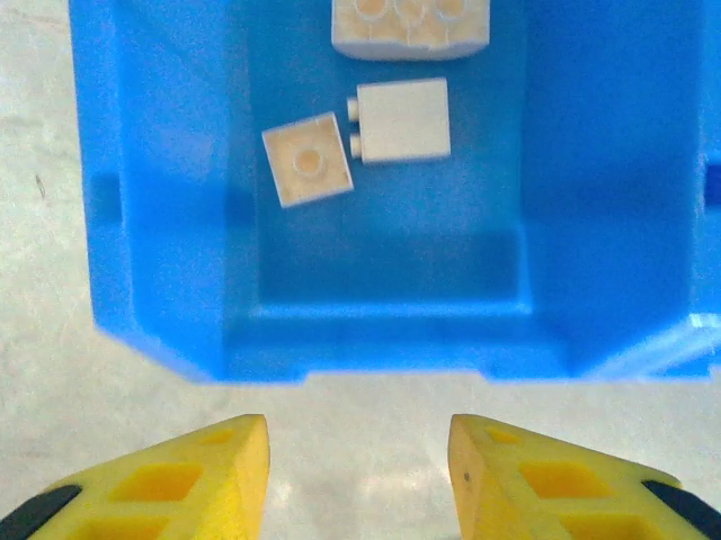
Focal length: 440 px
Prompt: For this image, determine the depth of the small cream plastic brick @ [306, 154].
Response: In this image, the depth of the small cream plastic brick @ [306, 154] is roughly 186 millimetres.

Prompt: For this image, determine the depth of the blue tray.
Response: In this image, the depth of the blue tray is roughly 188 millimetres.

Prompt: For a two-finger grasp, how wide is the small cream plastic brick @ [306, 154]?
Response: The breadth of the small cream plastic brick @ [306, 154] is about 32 millimetres.

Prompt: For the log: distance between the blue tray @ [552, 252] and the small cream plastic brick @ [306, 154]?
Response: Taking depth into account, the blue tray @ [552, 252] and the small cream plastic brick @ [306, 154] are 112 millimetres apart.

